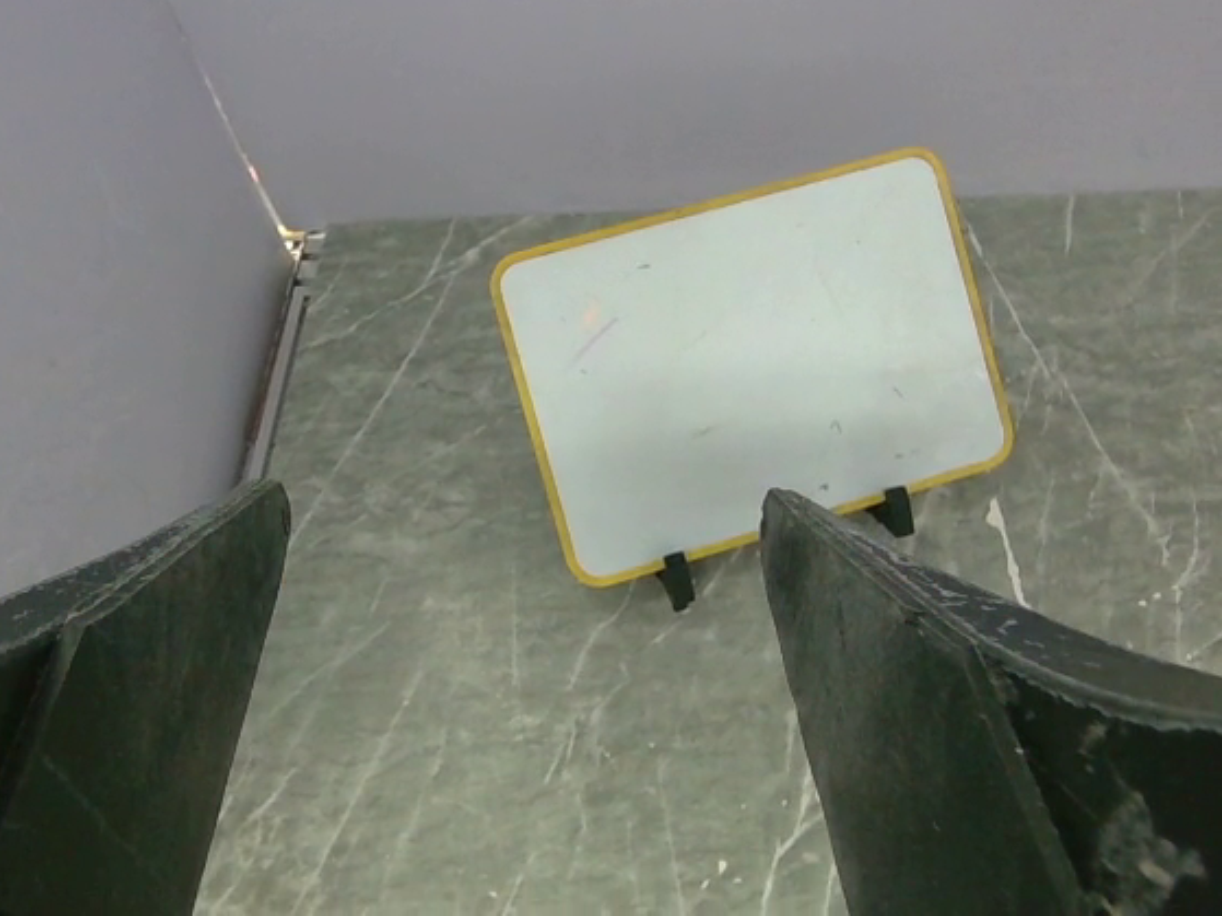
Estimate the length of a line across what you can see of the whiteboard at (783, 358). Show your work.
Real size ~ 29.8 cm
Edge pixels: (530, 427), (979, 305)
Size in the image = sqrt((979 - 530)**2 + (427 - 305)**2) = 465 px
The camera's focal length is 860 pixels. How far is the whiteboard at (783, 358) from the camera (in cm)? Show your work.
Depth = focal length * real size / size in the image = 860 * 29.8 / 465 = 55.1 cm
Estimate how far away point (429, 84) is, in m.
0.636
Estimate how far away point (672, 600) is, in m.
0.527
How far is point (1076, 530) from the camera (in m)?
0.539
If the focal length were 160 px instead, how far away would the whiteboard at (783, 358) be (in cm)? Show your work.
Depth = focal length * real size / size in the image = 160 * 29.8 / 465 = 10.3 cm
